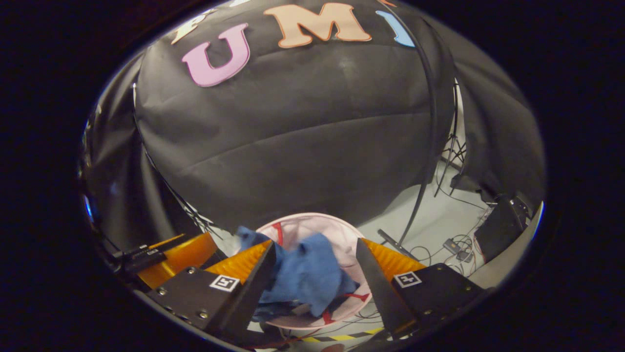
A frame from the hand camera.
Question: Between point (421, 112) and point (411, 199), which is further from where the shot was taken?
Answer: point (411, 199)

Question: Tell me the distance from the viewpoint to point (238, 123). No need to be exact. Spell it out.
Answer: four hundred seventy-five millimetres

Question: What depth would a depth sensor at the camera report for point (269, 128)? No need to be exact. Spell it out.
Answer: five hundred three millimetres

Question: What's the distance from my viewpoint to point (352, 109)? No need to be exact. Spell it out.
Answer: four hundred eighty-nine millimetres

